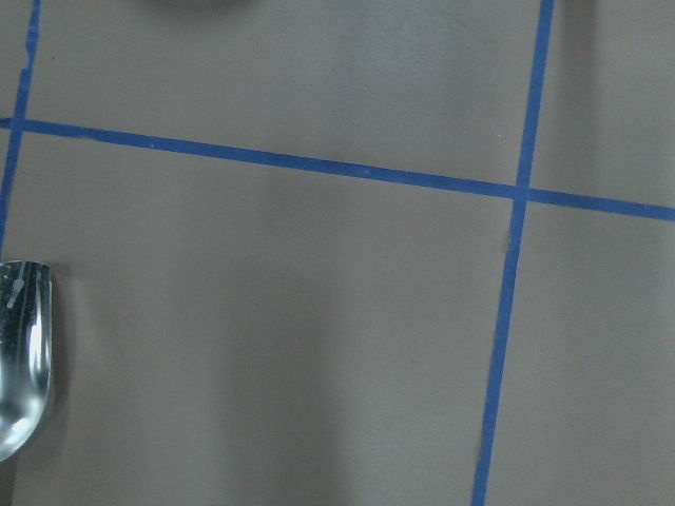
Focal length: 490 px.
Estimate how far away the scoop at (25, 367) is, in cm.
36.6
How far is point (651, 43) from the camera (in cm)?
37.0
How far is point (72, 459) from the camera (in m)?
0.382
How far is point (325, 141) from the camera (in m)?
0.379
